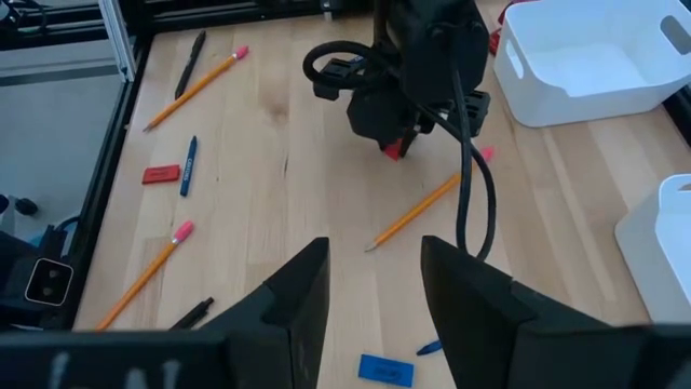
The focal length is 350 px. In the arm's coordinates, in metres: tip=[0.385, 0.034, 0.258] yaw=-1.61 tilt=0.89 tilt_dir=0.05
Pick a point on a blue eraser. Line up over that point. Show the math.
Blue eraser: pixel (384, 371)
Spot straight below the gripper: (384, 348)
Error right in the image ≈ 0.000 m
Error up in the image ≈ -0.020 m
Image right, in the arm's axes = (cos(yaw), sin(yaw)) = (cos(-1.61), sin(-1.61)) = (-0.039, -0.999)
Image up, in the arm's axes = (-sin(yaw), cos(yaw)) = (0.999, -0.039)
Move = error right · image right + error up · image up = 0.000 · (-0.039, -0.999) + (-0.020) · (0.999, -0.039) = (-0.020, 0.001) m
Goal = tip + move = (0.385, 0.034) + (-0.020, 0.001) = (0.365, 0.035) m
Distance to move = √((-0.020)² + 0.001²) = 0.02002 m
Lined up already (within 0.02 m)? 0.02002 ≥ 0.02, so no
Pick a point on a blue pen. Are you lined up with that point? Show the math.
Blue pen: pixel (192, 144)
Spot straight below the gripper: (384, 348)
Error right in the image ≈ -0.244 m
Error up in the image ≈ 0.252 m
Image right, in the arm's axes = (cos(yaw), sin(yaw)) = (cos(-1.61), sin(-1.61)) = (-0.039, -0.999)
Image up, in the arm's axes = (-sin(yaw), cos(yaw)) = (0.999, -0.039)
Move = error right · image right + error up · image up = -0.244 · (-0.039, -0.999) + 0.252 · (0.999, -0.039) = (0.261, 0.234) m
Goal = tip + move = (0.385, 0.034) + (0.261, 0.234) = (0.646, 0.268) m
Distance to move = √(0.261² + 0.234²) = 0.351 m
Lined up (within 0.02 m)? 0.351 ≥ 0.02, so no
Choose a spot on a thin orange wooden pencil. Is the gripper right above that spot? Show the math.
Thin orange wooden pencil: pixel (404, 219)
Spot straight below the gripper: (384, 348)
Error right in the image ≈ 0.029 m
Error up in the image ≈ 0.132 m
Image right, in the arm's axes = (cos(yaw), sin(yaw)) = (cos(-1.61), sin(-1.61)) = (-0.039, -0.999)
Image up, in the arm's axes = (-sin(yaw), cos(yaw)) = (0.999, -0.039)
Move = error right · image right + error up · image up = 0.029 · (-0.039, -0.999) + 0.132 · (0.999, -0.039) = (0.131, -0.034) m
Goal = tip + move = (0.385, 0.034) + (0.131, -0.034) = (0.516, 0.000) m
Distance to move = √(0.131² + (-0.034)²) = 0.135 m
Lined up (within 0.02 m)? 0.135 ≥ 0.02, so no
